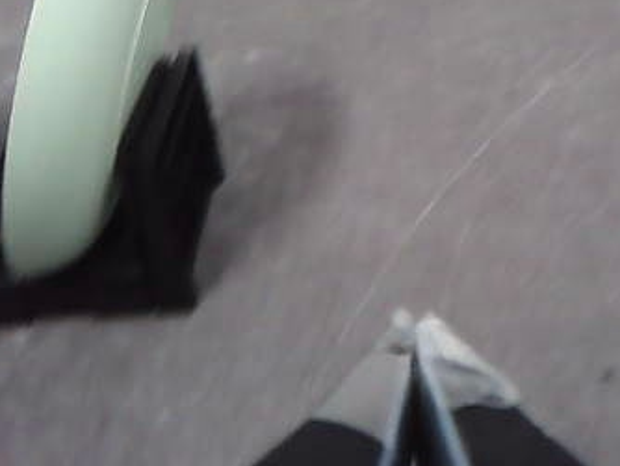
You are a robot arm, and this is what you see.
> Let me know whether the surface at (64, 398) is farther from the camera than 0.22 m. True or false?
True
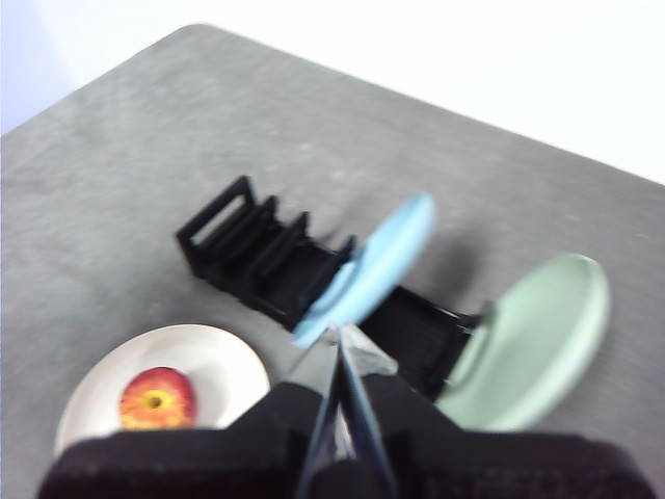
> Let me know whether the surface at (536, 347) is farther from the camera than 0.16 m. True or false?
True
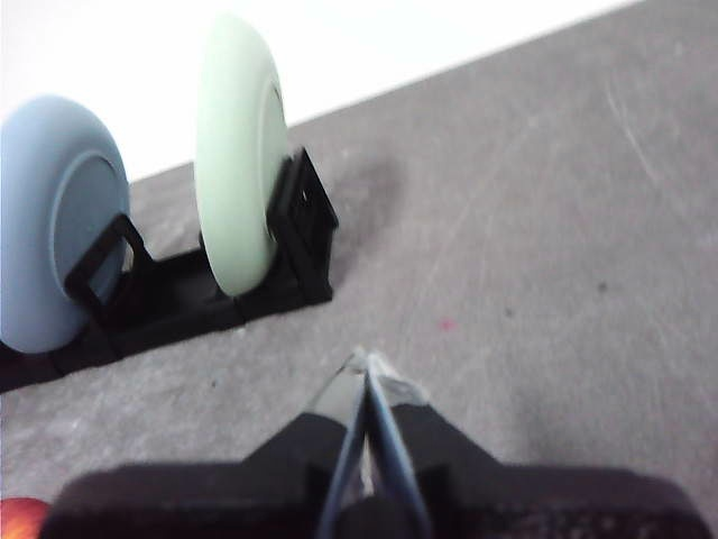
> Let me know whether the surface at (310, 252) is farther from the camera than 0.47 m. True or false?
False
